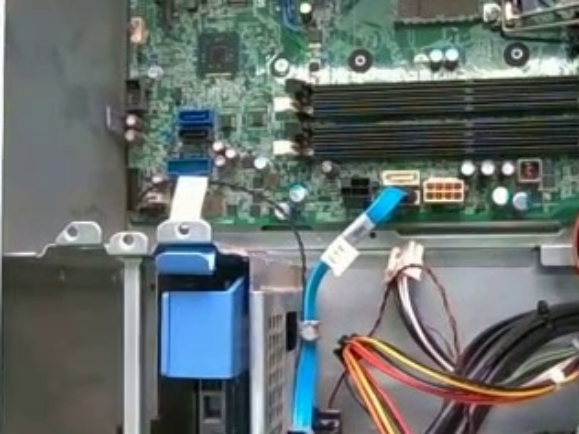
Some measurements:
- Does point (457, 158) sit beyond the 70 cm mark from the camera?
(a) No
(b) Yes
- a
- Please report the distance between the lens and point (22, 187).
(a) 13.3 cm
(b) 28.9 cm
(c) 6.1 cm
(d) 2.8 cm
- b
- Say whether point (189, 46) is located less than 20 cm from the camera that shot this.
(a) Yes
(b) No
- b
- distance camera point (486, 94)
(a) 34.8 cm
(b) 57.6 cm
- a
